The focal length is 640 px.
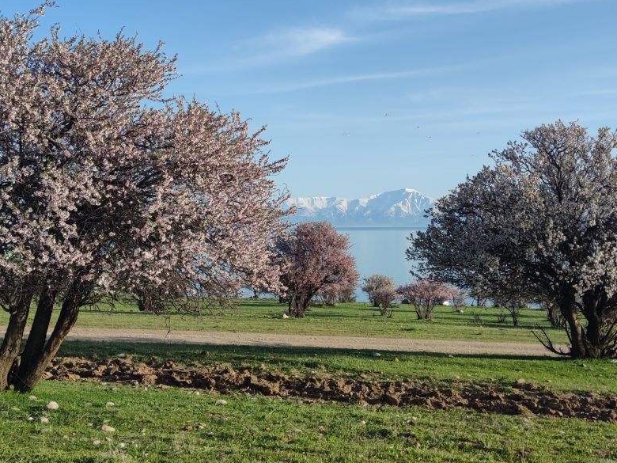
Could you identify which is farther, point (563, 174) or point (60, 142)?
point (563, 174)

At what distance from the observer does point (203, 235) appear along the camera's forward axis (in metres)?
12.5

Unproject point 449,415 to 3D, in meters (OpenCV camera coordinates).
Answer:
(2.87, 3.73, 12.92)

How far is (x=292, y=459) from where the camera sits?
27.8ft

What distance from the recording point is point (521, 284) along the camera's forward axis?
24063mm

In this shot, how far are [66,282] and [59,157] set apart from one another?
7.39ft

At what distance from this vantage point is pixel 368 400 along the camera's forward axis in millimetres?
14744

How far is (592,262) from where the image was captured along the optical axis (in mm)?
21241

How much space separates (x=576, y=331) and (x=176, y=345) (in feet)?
50.3

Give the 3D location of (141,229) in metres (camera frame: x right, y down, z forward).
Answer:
(-2.97, -0.03, 11.67)

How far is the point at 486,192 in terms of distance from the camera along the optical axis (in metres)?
24.1

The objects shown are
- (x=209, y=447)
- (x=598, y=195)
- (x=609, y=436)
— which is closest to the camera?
(x=209, y=447)

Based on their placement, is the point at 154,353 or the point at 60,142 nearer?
the point at 60,142

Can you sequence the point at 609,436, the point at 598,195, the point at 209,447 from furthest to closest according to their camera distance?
the point at 598,195, the point at 609,436, the point at 209,447

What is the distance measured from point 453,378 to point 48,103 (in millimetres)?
12840

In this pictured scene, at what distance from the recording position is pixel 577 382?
18692mm

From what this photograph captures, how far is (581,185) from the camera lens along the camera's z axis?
22.4 metres

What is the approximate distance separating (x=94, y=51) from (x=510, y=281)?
17.0m

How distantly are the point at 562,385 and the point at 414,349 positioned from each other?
31.8 ft

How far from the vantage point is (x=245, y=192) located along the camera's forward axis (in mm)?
14052

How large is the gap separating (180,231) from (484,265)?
13853 mm

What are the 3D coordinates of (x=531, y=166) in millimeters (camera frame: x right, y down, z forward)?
(8599, -2504, 24324)

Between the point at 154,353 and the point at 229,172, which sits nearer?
the point at 229,172
